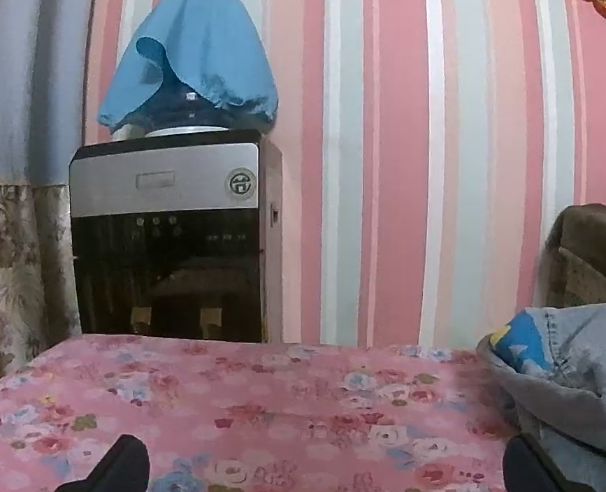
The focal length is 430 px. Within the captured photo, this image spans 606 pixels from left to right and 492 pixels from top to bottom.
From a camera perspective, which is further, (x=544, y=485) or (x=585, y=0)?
(x=585, y=0)

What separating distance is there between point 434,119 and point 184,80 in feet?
1.821

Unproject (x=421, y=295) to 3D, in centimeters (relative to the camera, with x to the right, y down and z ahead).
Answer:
(28.3, 11.4, 100.5)

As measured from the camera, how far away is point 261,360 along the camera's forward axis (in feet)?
1.632

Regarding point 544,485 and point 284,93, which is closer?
point 544,485

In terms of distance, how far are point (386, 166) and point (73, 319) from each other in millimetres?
820

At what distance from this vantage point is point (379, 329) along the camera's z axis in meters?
1.027

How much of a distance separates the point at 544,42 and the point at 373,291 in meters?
0.791

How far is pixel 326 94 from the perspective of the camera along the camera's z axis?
38.02 inches

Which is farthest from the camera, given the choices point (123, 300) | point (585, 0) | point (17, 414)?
point (585, 0)

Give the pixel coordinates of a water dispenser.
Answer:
[176,240]

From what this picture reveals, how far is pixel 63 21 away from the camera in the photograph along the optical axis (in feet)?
2.842

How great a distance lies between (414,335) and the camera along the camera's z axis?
1.020 metres

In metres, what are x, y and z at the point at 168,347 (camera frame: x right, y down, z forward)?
(-0.178, 0.129, 0.536)

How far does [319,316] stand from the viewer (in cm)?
103.8

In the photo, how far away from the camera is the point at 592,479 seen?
0.667 ft

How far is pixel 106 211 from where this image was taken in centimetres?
69.7

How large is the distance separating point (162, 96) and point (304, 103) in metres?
0.333
